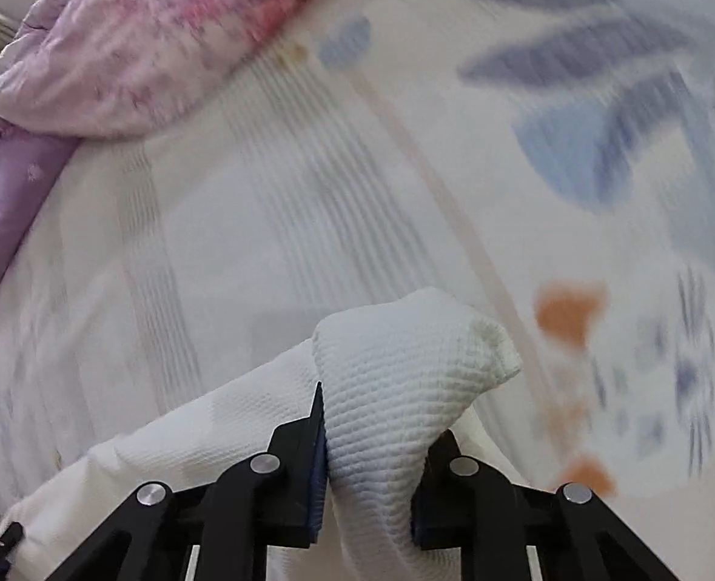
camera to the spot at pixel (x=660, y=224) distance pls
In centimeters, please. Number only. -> 20.2
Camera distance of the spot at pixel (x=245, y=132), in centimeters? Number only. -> 33.8
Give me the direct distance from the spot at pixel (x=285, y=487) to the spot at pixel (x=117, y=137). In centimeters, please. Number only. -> 52.4
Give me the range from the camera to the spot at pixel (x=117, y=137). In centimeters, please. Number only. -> 40.5
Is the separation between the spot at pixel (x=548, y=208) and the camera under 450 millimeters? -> yes
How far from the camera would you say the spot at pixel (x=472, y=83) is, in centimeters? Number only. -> 26.7
